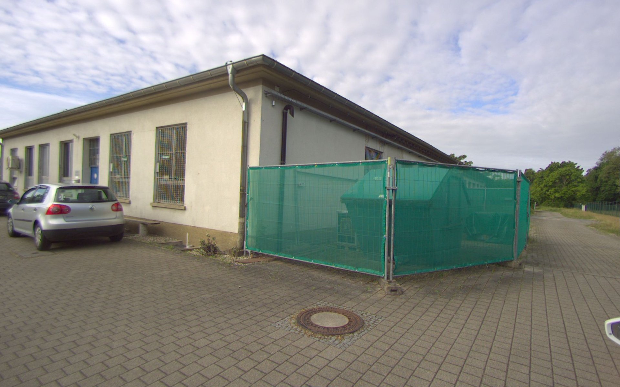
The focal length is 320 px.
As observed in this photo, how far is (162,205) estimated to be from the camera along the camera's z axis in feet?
30.7

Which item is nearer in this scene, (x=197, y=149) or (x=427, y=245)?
(x=427, y=245)

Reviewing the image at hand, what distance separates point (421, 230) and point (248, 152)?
4.10m

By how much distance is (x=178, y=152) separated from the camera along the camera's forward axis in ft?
29.5

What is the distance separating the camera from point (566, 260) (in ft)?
24.7

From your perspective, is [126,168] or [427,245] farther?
[126,168]

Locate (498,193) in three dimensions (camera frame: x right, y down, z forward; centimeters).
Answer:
(375, -4, 639)

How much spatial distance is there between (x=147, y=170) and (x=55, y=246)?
336cm

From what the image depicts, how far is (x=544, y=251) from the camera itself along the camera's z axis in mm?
8492

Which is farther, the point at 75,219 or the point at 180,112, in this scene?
the point at 180,112

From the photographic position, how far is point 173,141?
30.4 ft

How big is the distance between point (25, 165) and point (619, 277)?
80.8 ft

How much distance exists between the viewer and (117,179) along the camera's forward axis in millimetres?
11206

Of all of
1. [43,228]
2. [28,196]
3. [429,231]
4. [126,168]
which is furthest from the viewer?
[126,168]

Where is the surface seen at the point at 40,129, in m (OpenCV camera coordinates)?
(-13.49, -3.17, 15.80)

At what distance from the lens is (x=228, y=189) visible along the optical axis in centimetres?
769

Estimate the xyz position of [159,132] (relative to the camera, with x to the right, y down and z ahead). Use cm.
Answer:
(-468, -187, 972)

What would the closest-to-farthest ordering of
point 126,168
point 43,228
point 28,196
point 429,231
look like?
point 429,231
point 43,228
point 28,196
point 126,168

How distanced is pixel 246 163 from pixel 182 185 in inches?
107

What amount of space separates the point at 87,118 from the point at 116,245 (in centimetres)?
784

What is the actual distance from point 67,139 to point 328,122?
13.0m

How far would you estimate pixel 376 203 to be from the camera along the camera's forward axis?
525 centimetres

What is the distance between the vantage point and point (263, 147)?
728 cm
